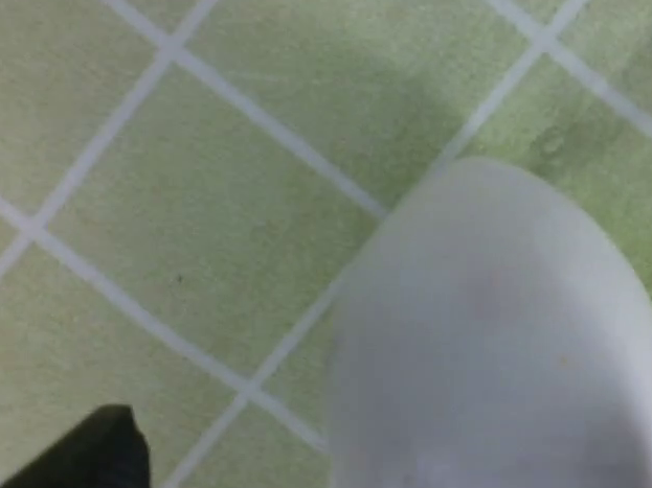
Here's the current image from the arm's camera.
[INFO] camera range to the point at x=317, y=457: 6.7 inches.
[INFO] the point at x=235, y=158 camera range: 6.4 inches.
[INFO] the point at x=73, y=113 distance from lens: 6.5 inches.
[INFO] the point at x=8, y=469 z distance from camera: 6.9 inches.
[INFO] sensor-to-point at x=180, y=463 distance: 6.8 inches.
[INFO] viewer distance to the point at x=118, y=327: 6.7 inches.
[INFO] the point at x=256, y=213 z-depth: 6.5 inches.
